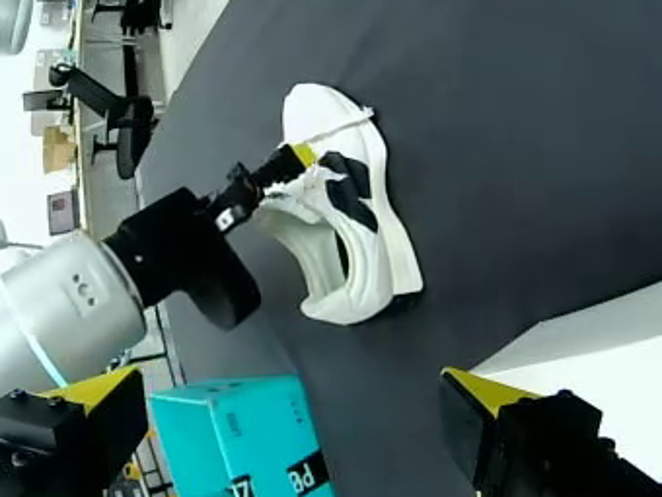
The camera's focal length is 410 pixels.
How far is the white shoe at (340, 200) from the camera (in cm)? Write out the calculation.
True size ≈ 14.0 cm
Edge pixels: (259, 223), (384, 188)
Size in pixels = sqrt((384 - 259)^2 + (223 - 188)^2) = 130 px
Depth = focal length * true size / size in pixels = 410 * 14.0 / 130 = 44.2 cm
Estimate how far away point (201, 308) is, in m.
0.321
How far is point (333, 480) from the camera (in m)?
0.550
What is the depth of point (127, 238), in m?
0.274
